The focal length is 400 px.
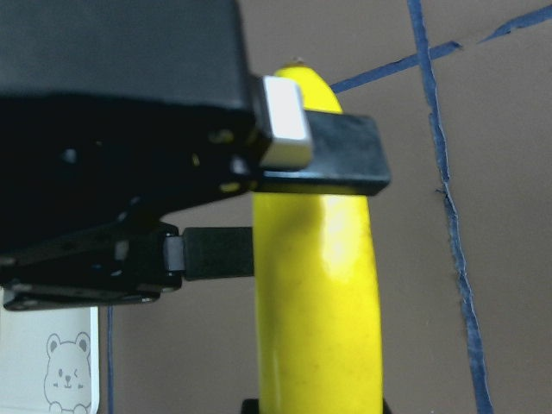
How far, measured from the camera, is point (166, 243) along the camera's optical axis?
0.605 feet

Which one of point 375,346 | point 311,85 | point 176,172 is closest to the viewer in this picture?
point 176,172

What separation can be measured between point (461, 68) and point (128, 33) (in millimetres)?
296

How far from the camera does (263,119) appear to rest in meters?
0.083

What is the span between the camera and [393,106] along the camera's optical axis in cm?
32.7

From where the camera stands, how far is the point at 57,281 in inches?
5.80

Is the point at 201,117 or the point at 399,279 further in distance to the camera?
the point at 399,279

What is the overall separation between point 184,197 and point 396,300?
0.826ft

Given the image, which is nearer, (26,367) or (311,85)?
(311,85)

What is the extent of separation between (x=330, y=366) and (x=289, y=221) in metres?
0.042

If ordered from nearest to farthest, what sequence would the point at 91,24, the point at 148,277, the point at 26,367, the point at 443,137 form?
1. the point at 91,24
2. the point at 148,277
3. the point at 443,137
4. the point at 26,367

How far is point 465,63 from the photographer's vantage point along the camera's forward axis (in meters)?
0.301

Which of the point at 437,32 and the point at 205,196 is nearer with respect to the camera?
the point at 205,196

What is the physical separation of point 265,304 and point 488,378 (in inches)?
8.89

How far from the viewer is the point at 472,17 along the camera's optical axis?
0.302 m

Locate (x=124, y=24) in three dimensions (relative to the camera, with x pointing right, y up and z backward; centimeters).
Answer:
(-2.6, 3.1, -6.8)

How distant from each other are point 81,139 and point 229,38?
3.3 centimetres

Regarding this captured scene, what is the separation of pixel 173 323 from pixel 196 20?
0.402m

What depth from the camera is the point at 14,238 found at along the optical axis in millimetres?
104

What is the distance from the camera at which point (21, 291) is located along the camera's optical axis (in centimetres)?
14.7

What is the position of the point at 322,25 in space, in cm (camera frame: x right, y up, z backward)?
(4.2, 16.9, -37.3)

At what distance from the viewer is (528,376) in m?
0.257

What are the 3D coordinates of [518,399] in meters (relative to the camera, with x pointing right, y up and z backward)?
(0.157, -0.126, -0.258)
